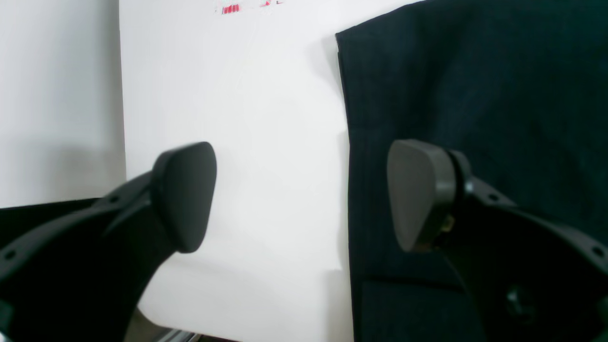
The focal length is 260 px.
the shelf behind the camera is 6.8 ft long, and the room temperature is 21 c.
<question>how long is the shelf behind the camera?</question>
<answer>the shelf is 6.8 ft long.</answer>
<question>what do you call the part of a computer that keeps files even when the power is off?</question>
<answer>the storage drive</answer>
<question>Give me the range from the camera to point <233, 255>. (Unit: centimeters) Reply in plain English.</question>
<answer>It's 29.5 centimeters away.</answer>
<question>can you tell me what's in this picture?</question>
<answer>a robot gripper's two dark fingers are held over a white surface with a piece of dark, folded cloth lying on it.</answer>
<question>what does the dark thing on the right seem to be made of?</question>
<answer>fabric</answer>
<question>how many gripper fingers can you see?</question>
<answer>there are two gripper fingers.</answer>
